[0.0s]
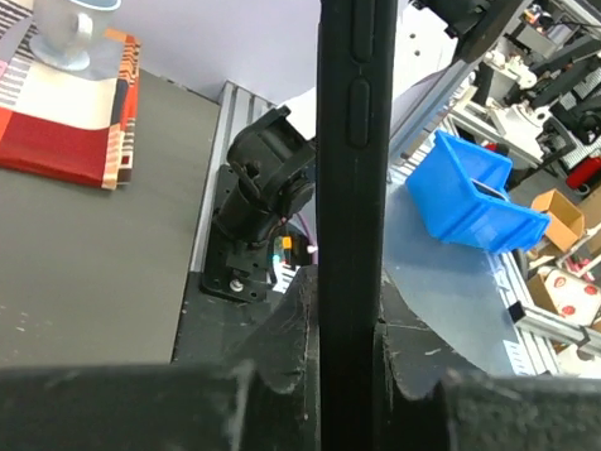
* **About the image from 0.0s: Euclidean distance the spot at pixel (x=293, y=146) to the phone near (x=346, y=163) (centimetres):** 39.3
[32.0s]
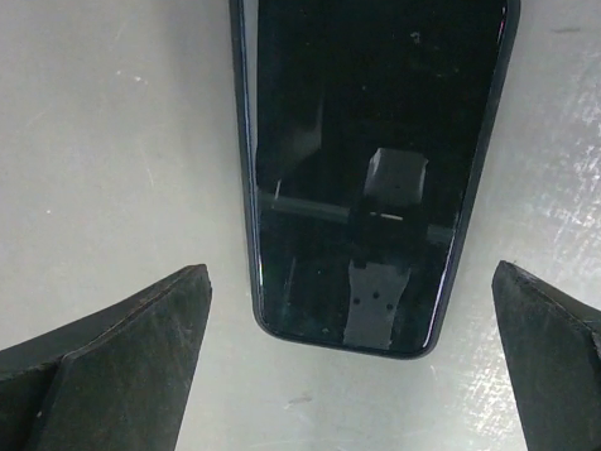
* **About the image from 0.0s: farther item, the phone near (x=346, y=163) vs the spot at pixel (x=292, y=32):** spot at pixel (x=292, y=32)
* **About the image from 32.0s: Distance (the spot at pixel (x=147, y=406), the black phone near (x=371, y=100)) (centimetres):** 9.6
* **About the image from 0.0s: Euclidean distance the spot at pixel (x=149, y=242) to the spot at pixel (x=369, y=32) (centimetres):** 45.7
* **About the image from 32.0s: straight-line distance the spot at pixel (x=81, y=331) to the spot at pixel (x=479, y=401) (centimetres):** 18.6
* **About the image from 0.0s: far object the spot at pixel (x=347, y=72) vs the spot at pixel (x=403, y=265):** spot at pixel (x=403, y=265)
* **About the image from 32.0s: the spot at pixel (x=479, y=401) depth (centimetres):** 22.3
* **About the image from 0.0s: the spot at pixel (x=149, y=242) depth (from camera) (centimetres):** 50.3
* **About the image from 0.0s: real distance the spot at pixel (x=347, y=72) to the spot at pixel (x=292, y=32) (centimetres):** 70.7
